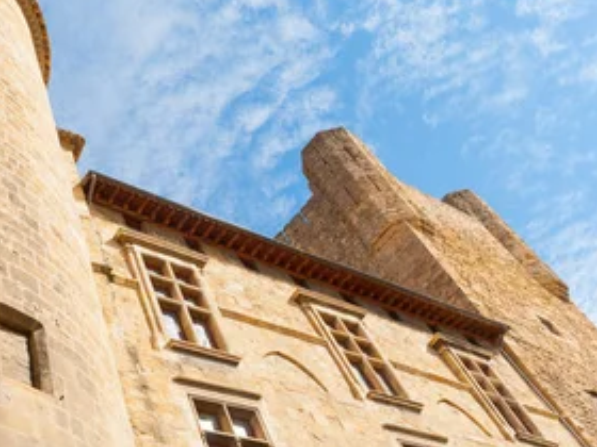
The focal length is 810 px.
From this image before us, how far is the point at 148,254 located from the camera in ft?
41.4

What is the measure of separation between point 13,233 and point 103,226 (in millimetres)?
4692

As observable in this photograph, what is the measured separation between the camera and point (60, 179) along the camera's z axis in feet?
32.9

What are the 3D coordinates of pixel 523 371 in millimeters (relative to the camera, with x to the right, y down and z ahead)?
(5376, 3559, 20600)

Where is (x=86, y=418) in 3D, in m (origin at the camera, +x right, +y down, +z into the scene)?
(-1.80, 1.65, 6.76)

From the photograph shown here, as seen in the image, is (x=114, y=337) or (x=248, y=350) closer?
(x=114, y=337)

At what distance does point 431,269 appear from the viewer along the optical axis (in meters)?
24.5

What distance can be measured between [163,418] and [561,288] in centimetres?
2466

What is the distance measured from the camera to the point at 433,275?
79.7ft

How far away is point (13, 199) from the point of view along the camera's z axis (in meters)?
8.09

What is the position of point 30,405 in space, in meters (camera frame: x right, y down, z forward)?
(-2.07, 1.41, 6.12)

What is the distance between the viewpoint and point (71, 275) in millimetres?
8370

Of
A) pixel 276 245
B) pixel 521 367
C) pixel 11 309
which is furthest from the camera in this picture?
pixel 521 367

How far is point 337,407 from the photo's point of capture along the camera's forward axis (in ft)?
41.6

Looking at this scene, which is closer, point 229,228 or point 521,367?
point 229,228

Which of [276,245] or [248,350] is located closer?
[248,350]

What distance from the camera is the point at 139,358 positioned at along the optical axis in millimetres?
10181

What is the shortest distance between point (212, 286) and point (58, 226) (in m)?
4.82

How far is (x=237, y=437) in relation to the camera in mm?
10360

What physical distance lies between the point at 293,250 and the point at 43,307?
868 cm

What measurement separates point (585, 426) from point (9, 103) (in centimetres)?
1568

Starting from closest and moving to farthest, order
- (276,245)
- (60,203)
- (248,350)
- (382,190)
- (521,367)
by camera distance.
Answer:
(60,203) < (248,350) < (276,245) < (521,367) < (382,190)

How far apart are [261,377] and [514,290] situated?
1689 centimetres
